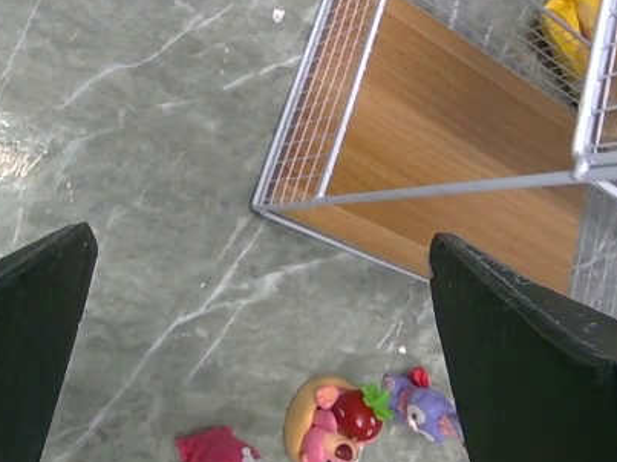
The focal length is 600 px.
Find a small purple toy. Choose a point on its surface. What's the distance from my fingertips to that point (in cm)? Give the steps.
Where the fingertips would meet: at (258, 240), depth ≈ 14.9 cm
Small purple toy: at (418, 403), depth ≈ 39.5 cm
Ahead = object depth - fingertip depth = 39.5 - 14.9 = 24.6 cm
Right of the fingertips ≈ 9.6 cm
Down from the fingertips ≈ 13.7 cm
Distance = sqrt(ahead^2 + right^2 + down^2) = sqrt(24.6^2 + 9.6^2 + 13.7^2) = 29.7 cm
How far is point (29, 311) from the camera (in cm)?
11.3
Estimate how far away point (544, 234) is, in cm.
50.2
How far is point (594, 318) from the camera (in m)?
0.089
